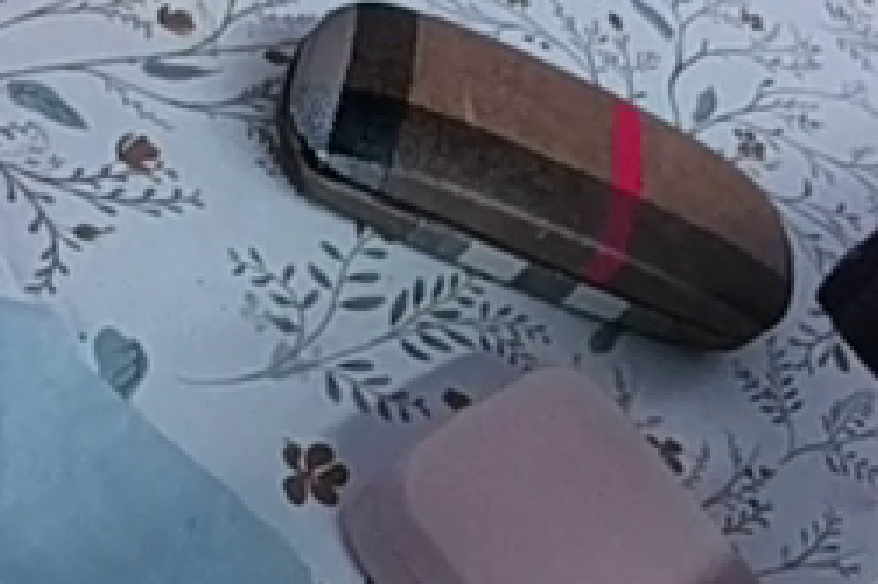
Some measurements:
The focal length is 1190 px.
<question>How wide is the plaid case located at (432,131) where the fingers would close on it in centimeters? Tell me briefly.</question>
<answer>6.0 cm, roughly.</answer>
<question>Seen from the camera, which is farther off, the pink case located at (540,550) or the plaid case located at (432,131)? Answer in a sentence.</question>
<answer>The plaid case, it's more distant.</answer>
